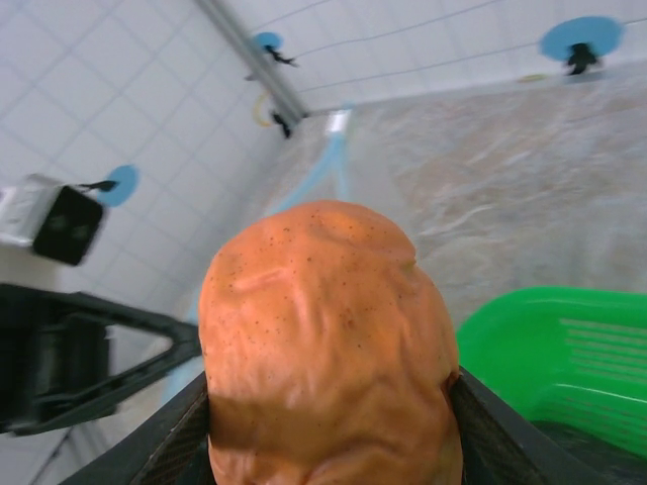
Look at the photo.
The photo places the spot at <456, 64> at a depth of 608 mm.
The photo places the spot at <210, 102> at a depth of 783 mm.
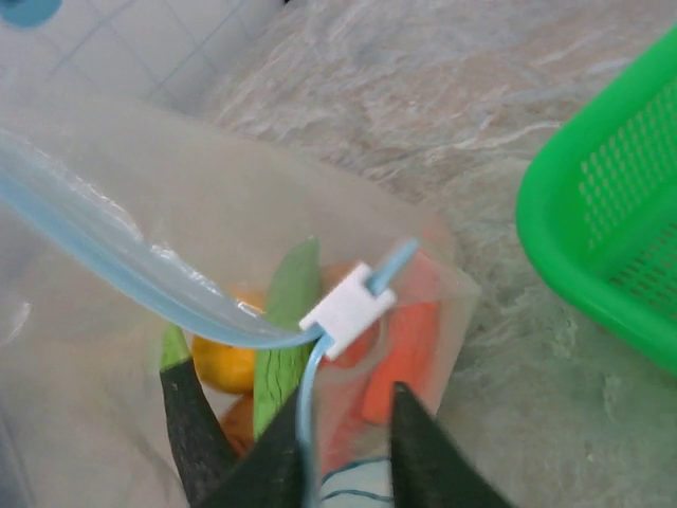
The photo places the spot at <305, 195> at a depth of 404 mm.
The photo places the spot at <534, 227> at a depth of 196 mm.
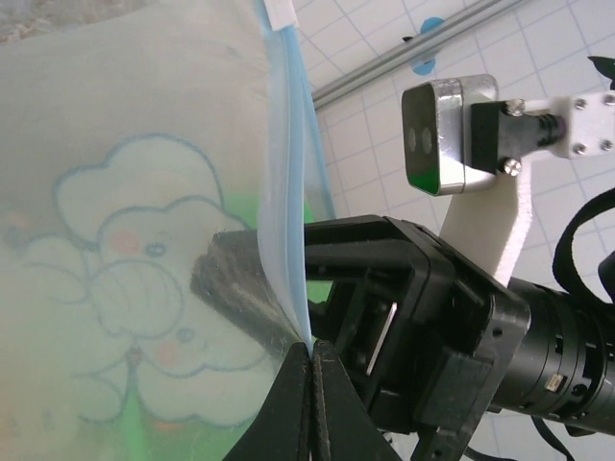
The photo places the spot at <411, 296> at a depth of 124 mm.
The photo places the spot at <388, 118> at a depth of 807 mm.
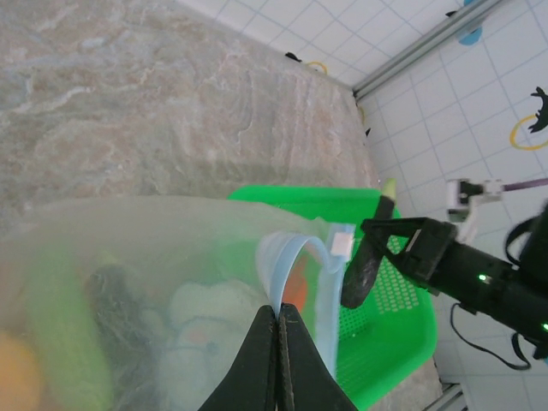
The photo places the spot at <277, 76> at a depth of 657 mm.
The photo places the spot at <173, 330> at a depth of 277 mm.
